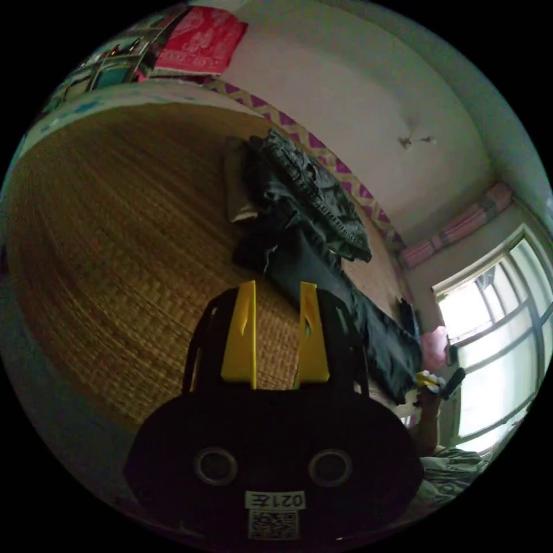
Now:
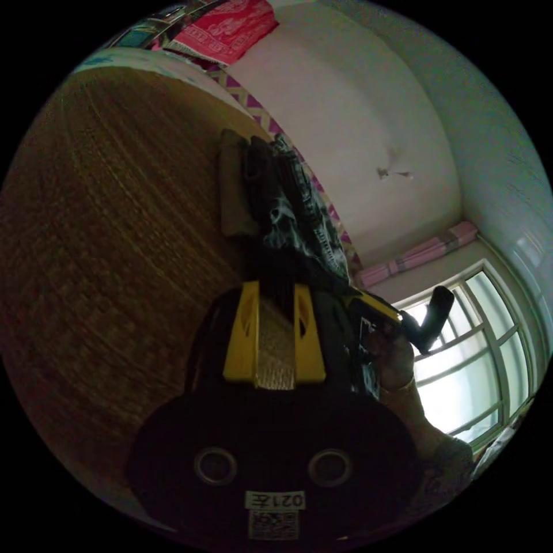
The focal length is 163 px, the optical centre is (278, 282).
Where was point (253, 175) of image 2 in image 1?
[250, 169]
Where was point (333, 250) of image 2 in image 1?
[345, 221]
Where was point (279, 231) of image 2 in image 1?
[279, 211]
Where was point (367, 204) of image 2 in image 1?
[398, 178]
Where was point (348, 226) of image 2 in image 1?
[383, 203]
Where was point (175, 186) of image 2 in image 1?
[189, 192]
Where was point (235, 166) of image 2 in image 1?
[237, 165]
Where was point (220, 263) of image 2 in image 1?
[229, 243]
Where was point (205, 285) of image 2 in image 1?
[215, 259]
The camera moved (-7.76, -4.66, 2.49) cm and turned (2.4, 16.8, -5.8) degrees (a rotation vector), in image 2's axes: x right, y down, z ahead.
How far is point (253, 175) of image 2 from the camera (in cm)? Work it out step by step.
Match in image 1: (250, 169)
Lens distortion: too large to triangulate
Depth by eye ~ 26.3 cm
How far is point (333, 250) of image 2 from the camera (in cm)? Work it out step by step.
Match in image 1: (345, 221)
Lens distortion: too large to triangulate
Depth by eye ~ 44.6 cm
